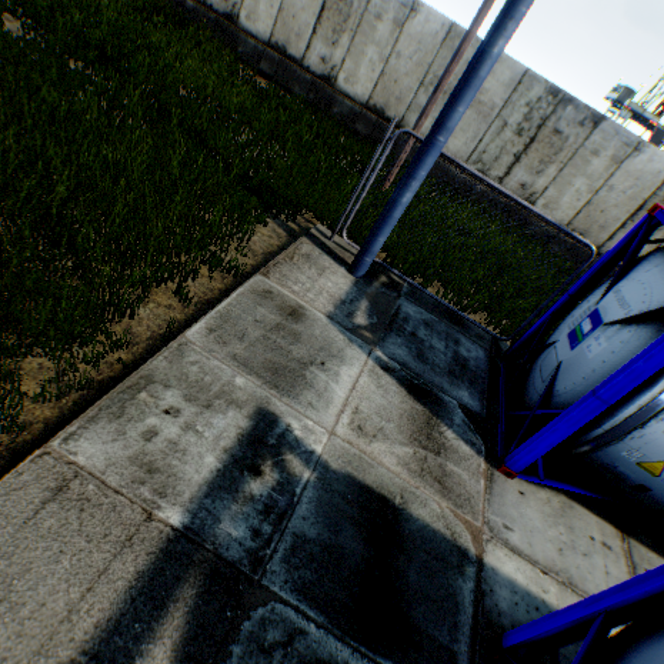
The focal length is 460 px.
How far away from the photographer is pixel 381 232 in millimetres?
7486

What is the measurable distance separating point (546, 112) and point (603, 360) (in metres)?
11.2

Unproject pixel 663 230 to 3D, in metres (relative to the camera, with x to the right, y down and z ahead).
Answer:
(9.65, -2.86, 14.61)

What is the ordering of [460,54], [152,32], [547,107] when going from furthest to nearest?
[547,107]
[152,32]
[460,54]

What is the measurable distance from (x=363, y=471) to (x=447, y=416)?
195 cm

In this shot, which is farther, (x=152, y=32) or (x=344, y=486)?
(x=152, y=32)

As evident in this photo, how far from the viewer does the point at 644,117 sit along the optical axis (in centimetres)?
6638

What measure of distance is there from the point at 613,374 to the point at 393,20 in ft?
43.4

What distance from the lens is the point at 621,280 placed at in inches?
249

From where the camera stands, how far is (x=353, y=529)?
162 inches

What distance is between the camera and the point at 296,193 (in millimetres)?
9547

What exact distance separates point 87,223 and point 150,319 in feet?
4.64

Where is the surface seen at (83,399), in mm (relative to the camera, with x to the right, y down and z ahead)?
(-2289, 624, 3988)

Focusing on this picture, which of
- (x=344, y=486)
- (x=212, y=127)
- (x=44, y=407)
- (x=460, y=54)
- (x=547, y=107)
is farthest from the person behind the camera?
(x=547, y=107)

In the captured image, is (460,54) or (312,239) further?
(460,54)

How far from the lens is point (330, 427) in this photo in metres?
4.97

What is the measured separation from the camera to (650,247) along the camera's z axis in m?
14.9

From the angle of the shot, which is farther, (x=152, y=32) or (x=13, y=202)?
(x=152, y=32)

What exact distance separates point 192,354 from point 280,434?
129 cm

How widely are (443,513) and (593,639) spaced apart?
1790 mm

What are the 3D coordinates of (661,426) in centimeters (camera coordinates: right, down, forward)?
(343, 102, 499)

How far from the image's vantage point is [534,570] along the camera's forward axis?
15.8 ft

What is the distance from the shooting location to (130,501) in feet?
10.9
